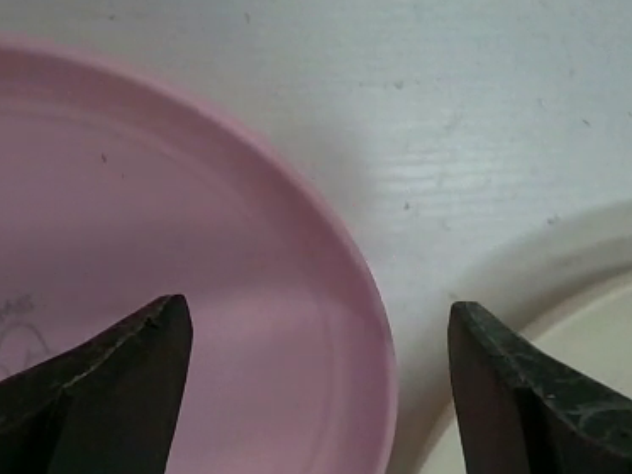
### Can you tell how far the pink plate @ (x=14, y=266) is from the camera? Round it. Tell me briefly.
Approximately 18 cm.

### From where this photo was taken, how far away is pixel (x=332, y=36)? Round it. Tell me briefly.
It's about 17 cm away.

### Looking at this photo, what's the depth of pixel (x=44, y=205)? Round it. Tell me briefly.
It's about 17 cm away.

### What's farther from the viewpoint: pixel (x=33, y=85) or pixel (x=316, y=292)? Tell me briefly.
Pixel (x=316, y=292), by depth.

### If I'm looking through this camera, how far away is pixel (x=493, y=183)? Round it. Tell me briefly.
I'd say 19 cm.

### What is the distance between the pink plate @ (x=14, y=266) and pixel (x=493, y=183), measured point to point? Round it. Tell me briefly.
About 13 cm apart.

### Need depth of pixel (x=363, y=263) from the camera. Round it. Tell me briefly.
It's roughly 17 cm from the lens.

